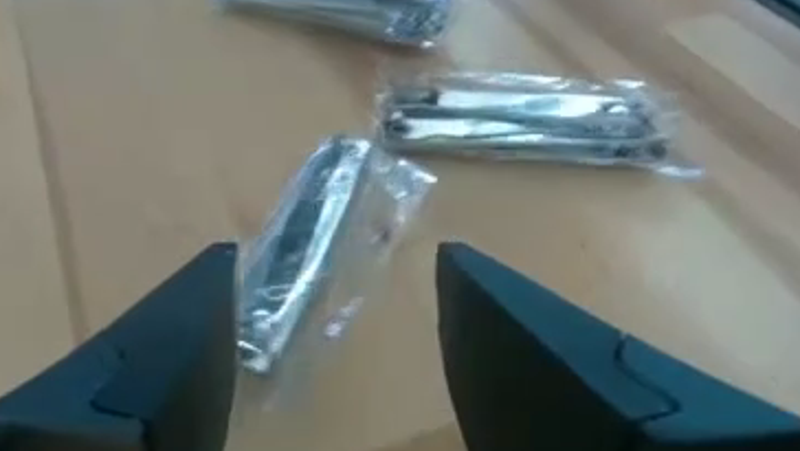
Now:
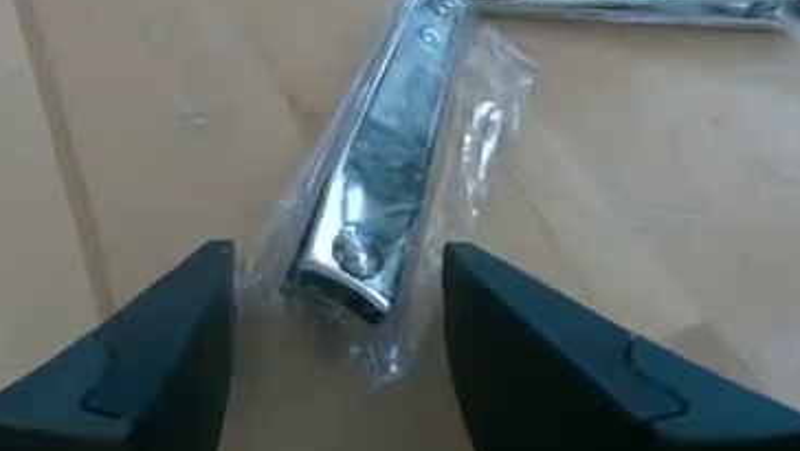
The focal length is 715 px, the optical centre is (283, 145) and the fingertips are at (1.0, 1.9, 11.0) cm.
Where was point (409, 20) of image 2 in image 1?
[326, 152]
